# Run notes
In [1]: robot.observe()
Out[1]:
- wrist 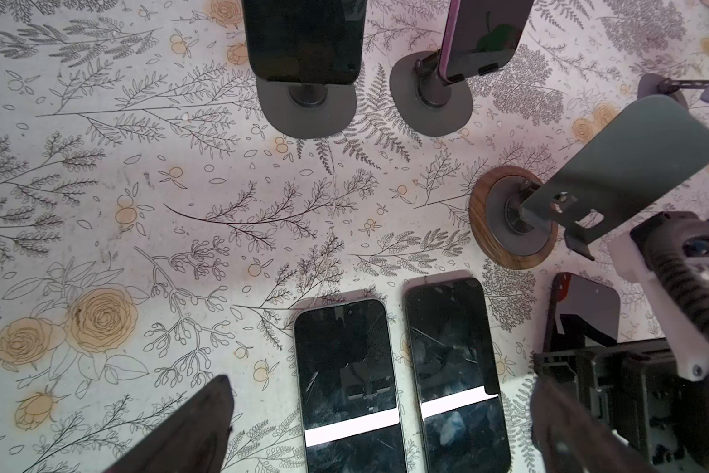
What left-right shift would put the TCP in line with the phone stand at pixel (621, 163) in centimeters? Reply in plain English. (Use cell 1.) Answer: In the left-right direction, the phone stand at pixel (621, 163) is displaced from the claw by 15.2 centimetres to the right.
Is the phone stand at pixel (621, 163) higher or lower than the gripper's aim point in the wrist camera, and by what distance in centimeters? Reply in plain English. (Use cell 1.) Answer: The vertical component of the phone stand at pixel (621, 163)'s offset from the gripper axis, in the wrist image, is 3.1 centimetres up.
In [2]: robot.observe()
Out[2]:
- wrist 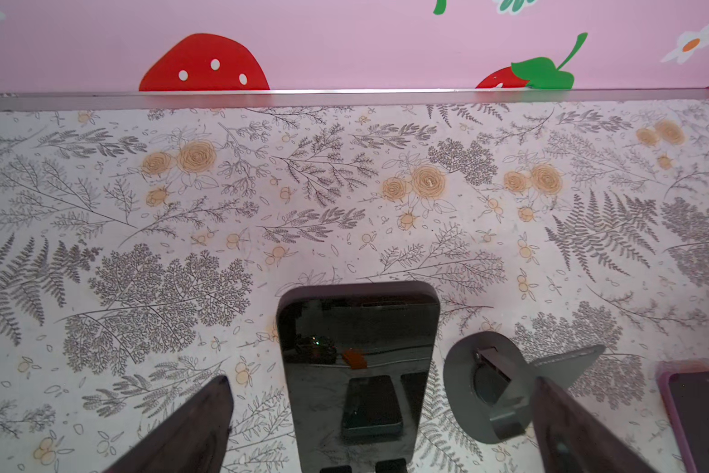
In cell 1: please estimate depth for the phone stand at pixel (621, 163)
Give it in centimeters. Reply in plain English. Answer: Seen from the camera, the phone stand at pixel (621, 163) lies at a depth of 19.1 centimetres.
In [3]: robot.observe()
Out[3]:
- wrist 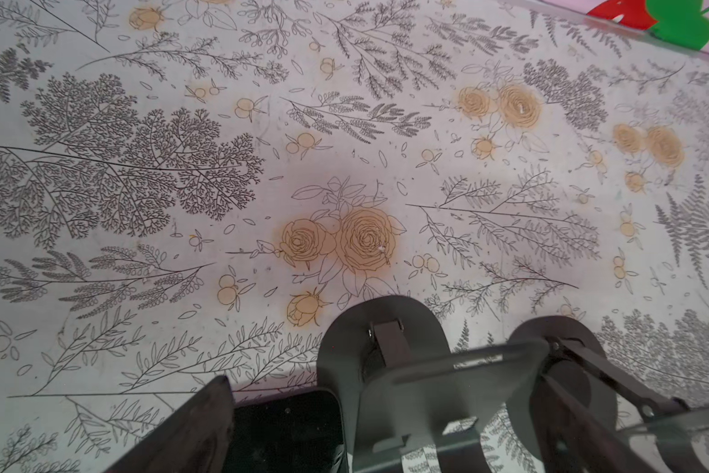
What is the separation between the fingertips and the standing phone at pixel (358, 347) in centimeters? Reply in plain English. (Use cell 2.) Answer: Distance from the claw tips to the standing phone at pixel (358, 347) is estimated at 4.7 centimetres.
